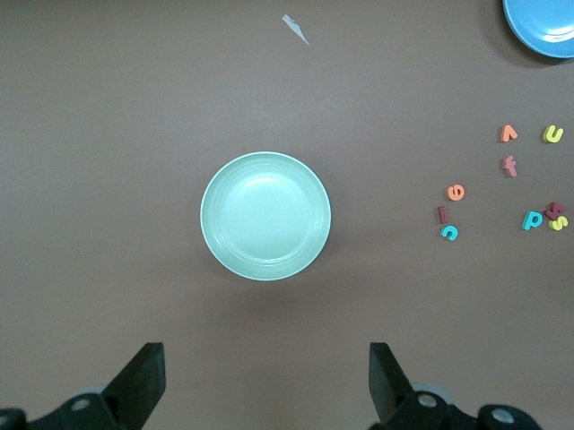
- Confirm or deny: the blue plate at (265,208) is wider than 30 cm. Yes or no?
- No.
